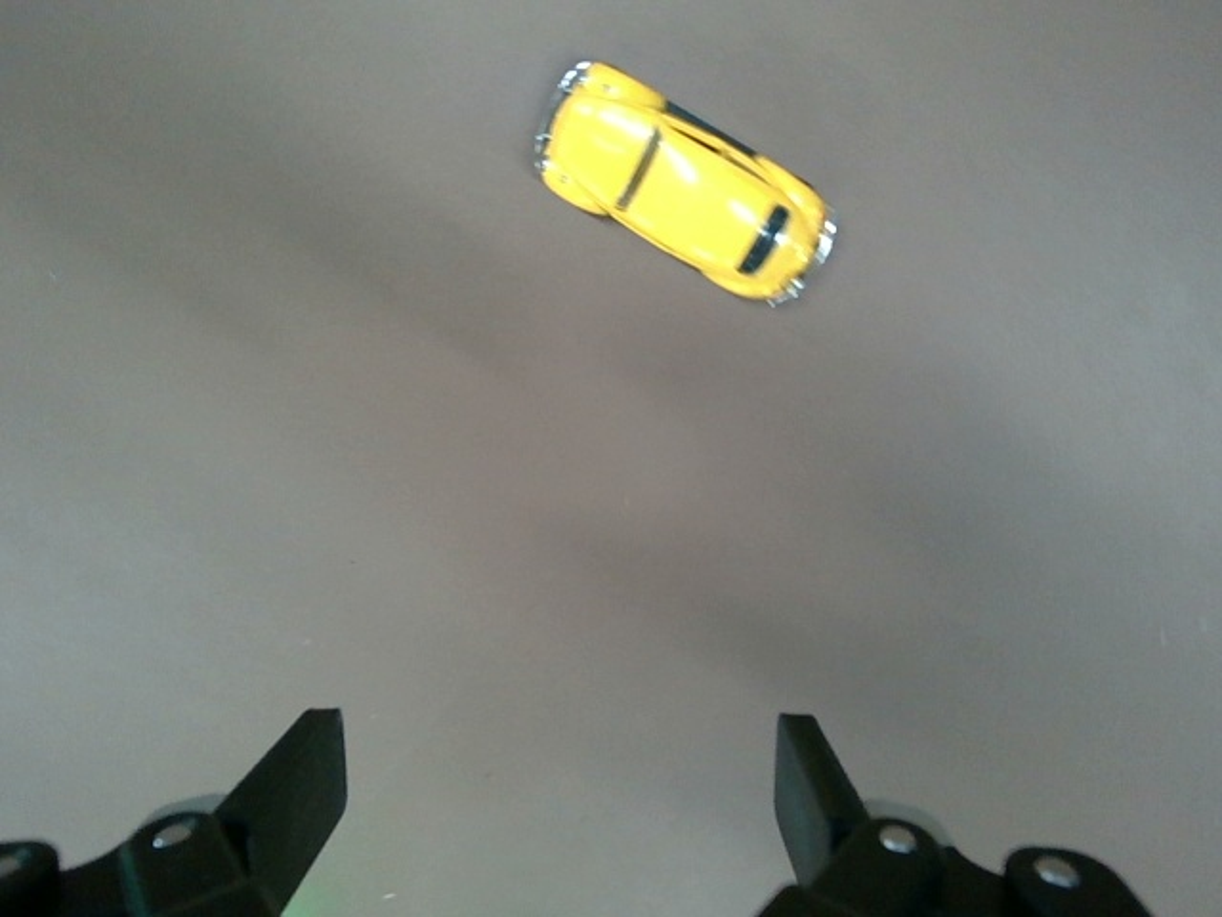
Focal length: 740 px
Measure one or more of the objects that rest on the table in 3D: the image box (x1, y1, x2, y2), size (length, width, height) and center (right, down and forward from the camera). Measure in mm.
1. yellow toy car: [535, 61, 836, 306], [112, 45, 31], [26, -97, 265] mm

